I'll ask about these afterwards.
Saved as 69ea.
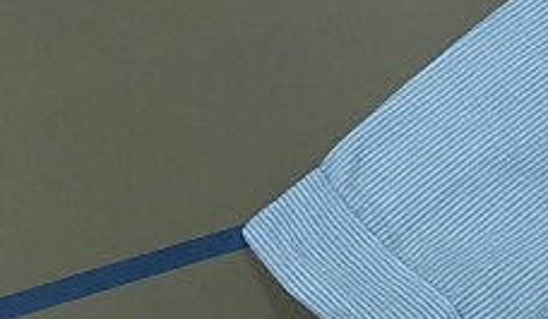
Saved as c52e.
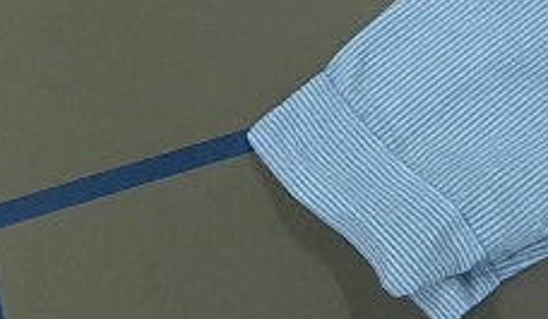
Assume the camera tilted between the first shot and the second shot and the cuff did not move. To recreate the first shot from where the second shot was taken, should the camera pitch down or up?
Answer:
Up
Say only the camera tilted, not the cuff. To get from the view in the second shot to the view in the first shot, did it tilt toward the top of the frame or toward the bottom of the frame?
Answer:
Toward the top of the frame
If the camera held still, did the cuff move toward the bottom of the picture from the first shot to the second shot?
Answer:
No
